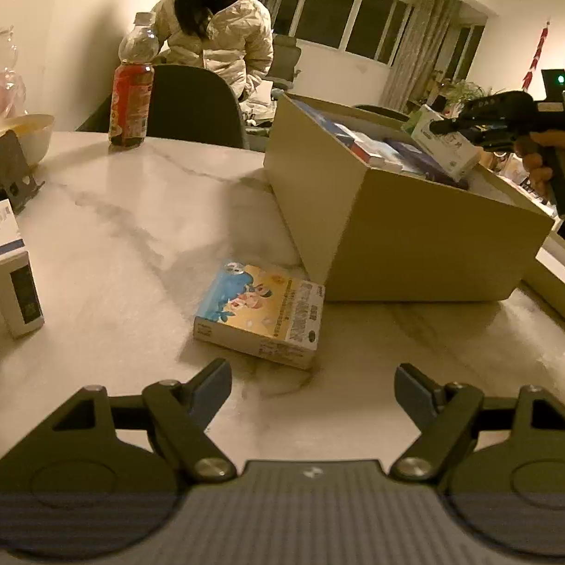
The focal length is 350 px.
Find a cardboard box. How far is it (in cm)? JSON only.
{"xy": [263, 314], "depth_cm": 21.3}
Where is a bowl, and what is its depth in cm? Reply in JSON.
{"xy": [39, 130], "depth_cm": 27.3}
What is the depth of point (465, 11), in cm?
313.0
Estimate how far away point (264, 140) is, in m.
1.212
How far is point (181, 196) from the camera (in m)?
0.343
